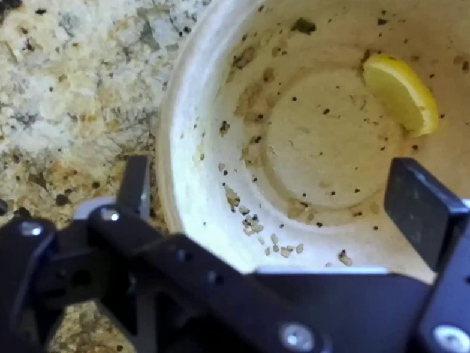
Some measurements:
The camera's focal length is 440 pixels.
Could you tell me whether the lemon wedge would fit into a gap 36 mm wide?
Yes
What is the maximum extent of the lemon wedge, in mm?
55 mm
